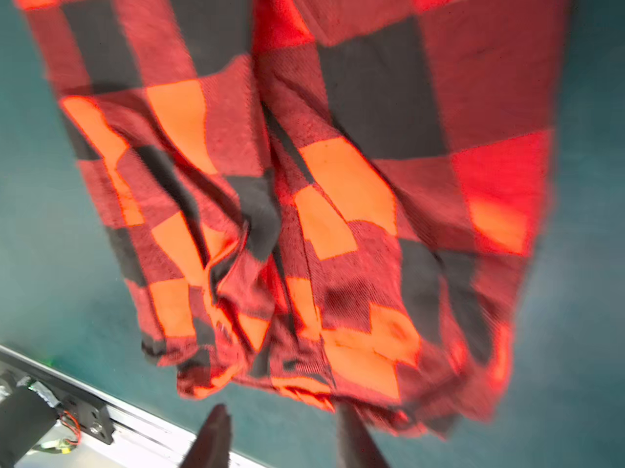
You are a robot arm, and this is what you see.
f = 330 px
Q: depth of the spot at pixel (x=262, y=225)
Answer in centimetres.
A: 15.7 centimetres
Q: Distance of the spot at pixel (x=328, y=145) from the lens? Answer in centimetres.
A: 13.7 centimetres
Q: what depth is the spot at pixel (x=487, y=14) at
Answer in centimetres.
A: 10.8 centimetres
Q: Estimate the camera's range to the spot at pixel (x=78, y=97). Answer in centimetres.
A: 15.7 centimetres
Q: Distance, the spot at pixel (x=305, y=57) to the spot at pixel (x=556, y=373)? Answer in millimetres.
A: 170 millimetres
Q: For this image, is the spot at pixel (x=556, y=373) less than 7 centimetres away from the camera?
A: no
